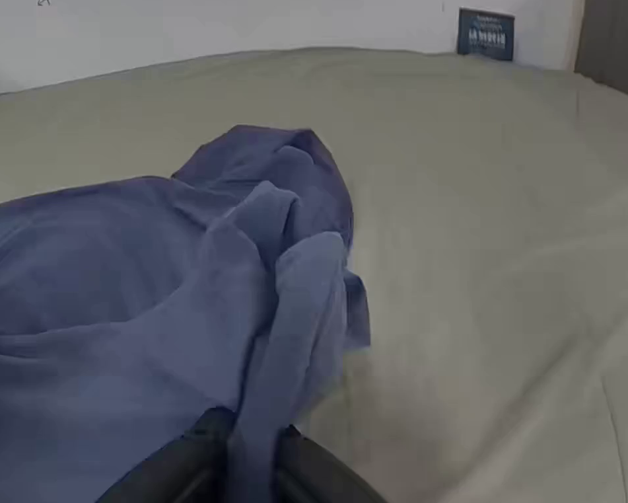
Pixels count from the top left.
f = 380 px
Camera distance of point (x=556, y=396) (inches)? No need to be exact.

9

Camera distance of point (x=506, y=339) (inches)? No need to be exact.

10

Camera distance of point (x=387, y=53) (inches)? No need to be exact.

33

